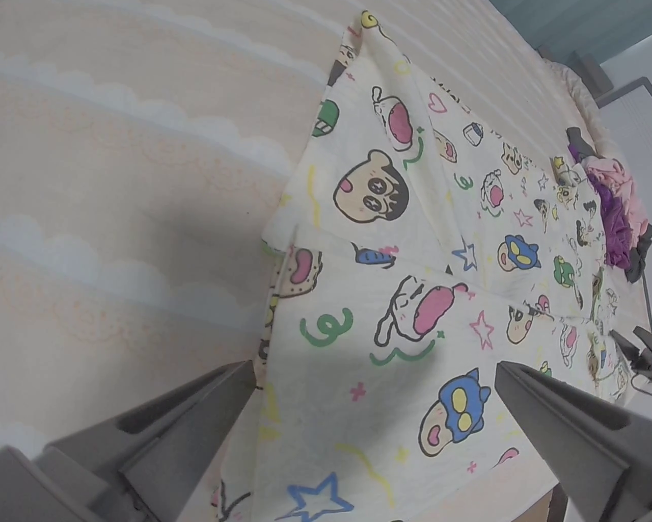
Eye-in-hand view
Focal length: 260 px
Can you tell me whether the point at (420, 21) or the point at (351, 362) is closer to the camera? Use a full sentence. -> Between the point at (351, 362) and the point at (420, 21), the nearer to the camera turns out to be the point at (351, 362).
Is the point at (361, 228) further back in the scene than the point at (159, 293)? Write 1 for yes and 0 for no. -> 1
depth check: the point at (575, 308) beyond the point at (385, 209)? Write 1 for yes and 0 for no. -> 1
How far is the point at (420, 21) from the point at (575, 308)? (Unit: inches) Use a full sentence. -> The Euclidean distance from the point at (420, 21) to the point at (575, 308) measures 16.9 inches.
Please determine how far apart the point at (385, 209) and the point at (351, 362) are. (Unit: inches) Use a full sentence. -> The direct distance between the point at (385, 209) and the point at (351, 362) works out to 3.2 inches.
What depth would a depth sensor at the camera report for the point at (400, 213)? (Unit: inches) Use a full sentence. -> In this image, the depth of the point at (400, 213) is roughly 5.6 inches.
Judging from the image, how far is the point at (159, 293) from the point at (400, 213)? (Unit: inches) Use a full sentence. -> Measured in 3D, the distance from the point at (159, 293) to the point at (400, 213) is 4.9 inches.
